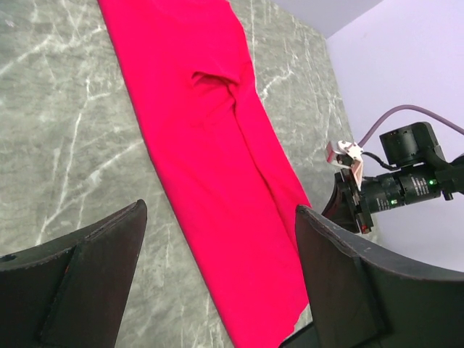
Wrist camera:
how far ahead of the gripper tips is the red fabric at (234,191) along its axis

Close to 177 mm.

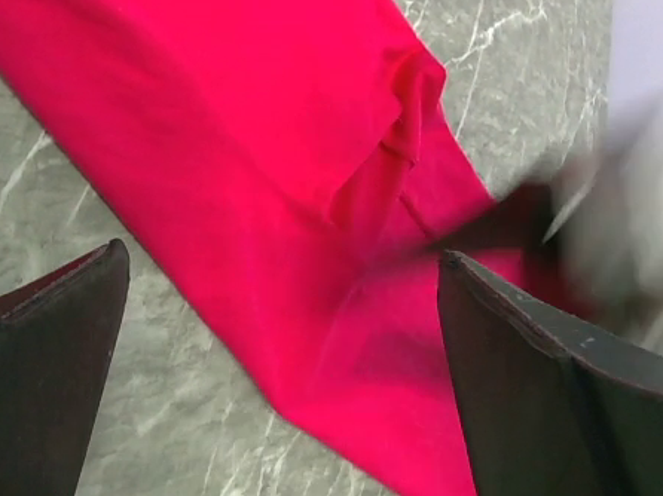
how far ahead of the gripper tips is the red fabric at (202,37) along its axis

Close to 164 mm.

